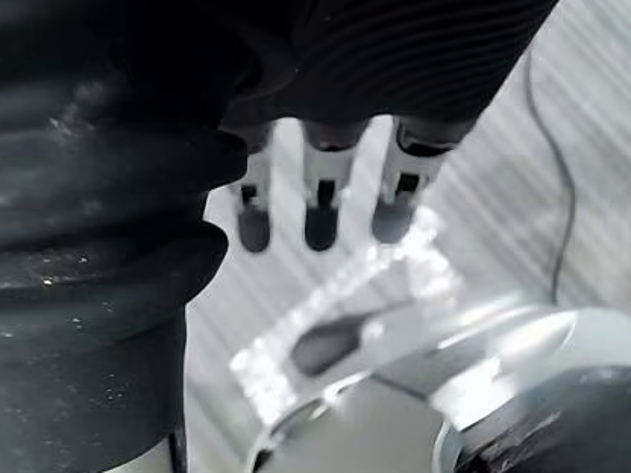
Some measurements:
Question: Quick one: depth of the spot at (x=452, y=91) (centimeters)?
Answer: approx. 9.1cm

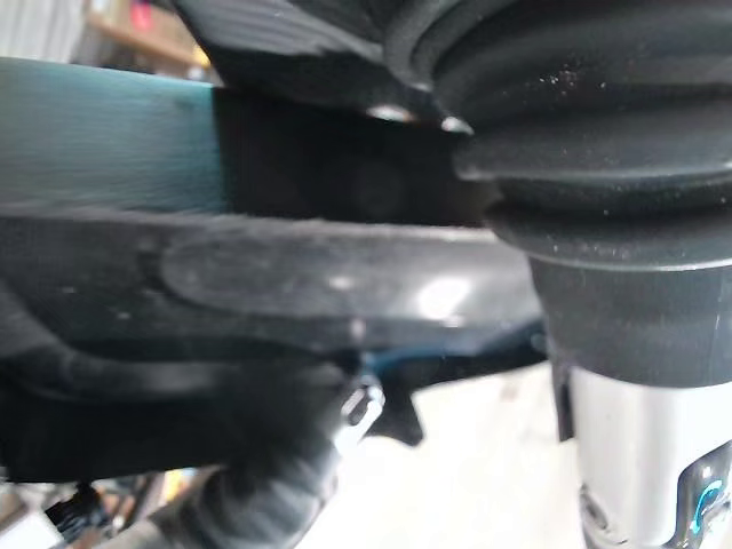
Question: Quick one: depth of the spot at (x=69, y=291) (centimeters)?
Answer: approx. 18.0cm

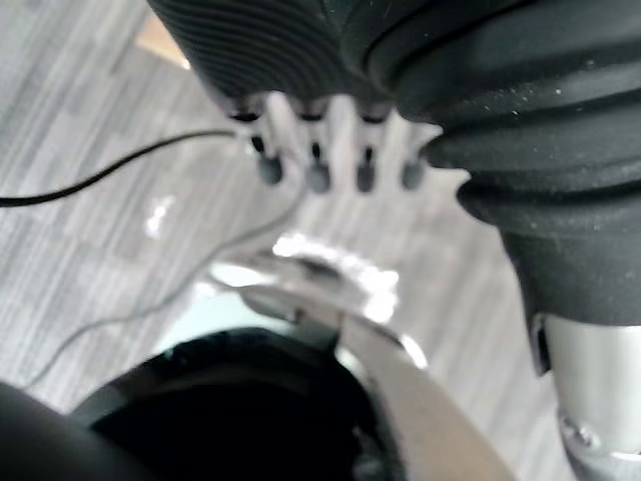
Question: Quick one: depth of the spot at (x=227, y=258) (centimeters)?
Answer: approx. 55.6cm

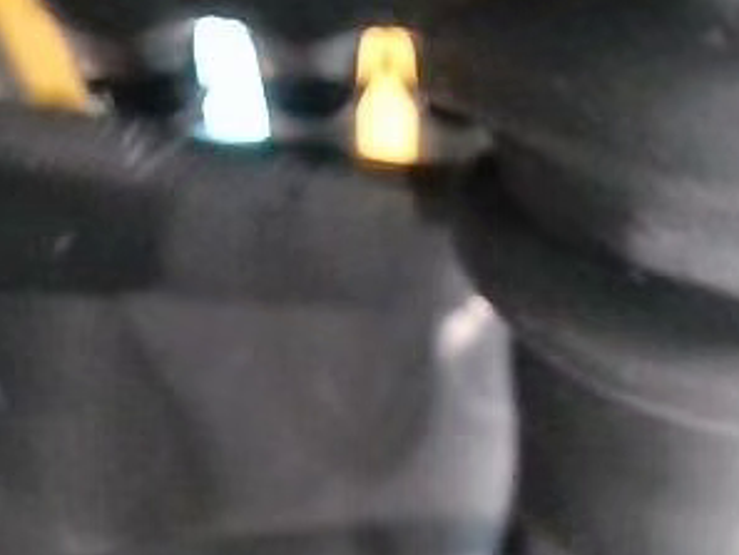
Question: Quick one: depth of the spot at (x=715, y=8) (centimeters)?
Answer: approx. 5.0cm

